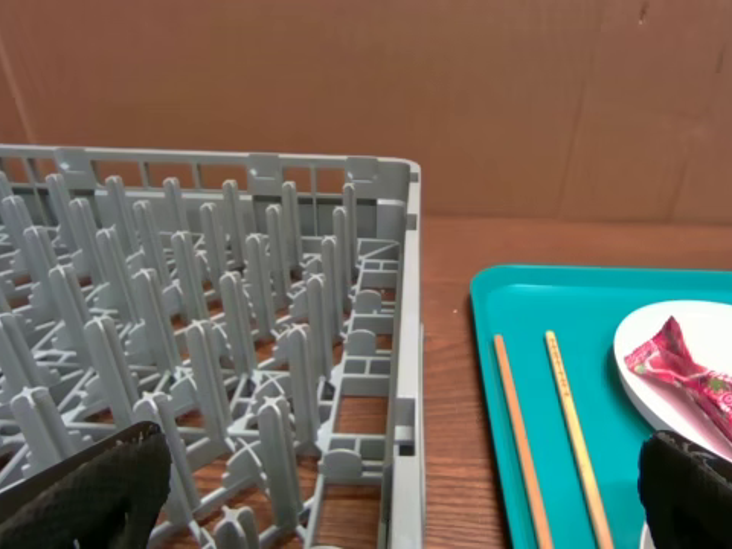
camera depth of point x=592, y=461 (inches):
11.2
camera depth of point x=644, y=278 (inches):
17.6
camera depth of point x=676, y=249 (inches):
20.8
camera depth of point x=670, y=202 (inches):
22.8
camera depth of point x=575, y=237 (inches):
21.8
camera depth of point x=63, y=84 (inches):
23.3
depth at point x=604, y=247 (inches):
20.8
